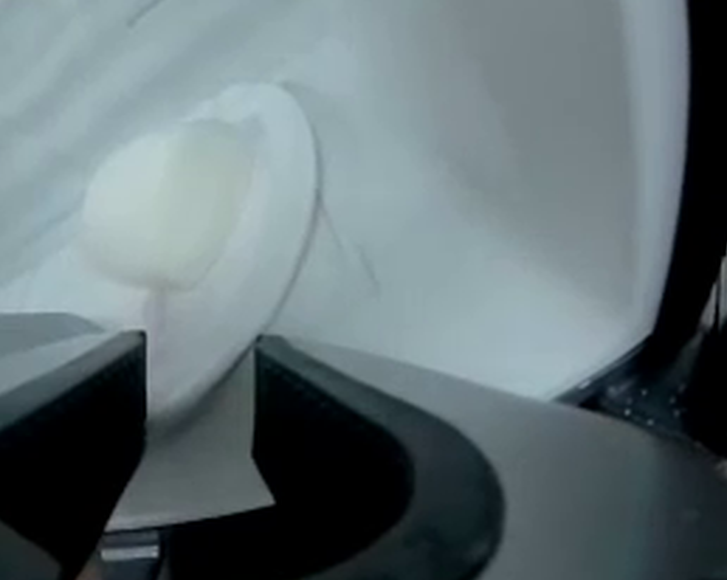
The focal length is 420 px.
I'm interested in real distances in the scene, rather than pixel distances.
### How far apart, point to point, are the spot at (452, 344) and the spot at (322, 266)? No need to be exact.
5 centimeters

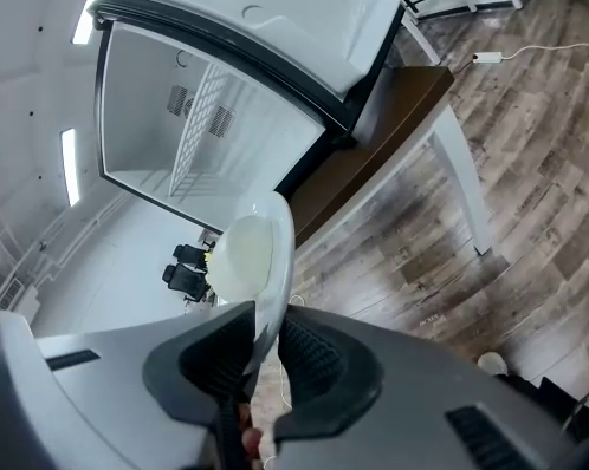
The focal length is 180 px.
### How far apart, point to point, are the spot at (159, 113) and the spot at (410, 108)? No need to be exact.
64 centimeters

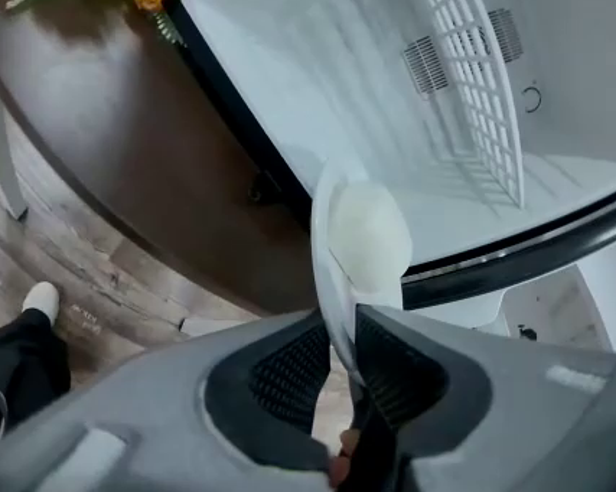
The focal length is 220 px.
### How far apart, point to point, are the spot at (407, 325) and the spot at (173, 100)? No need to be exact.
25 centimeters

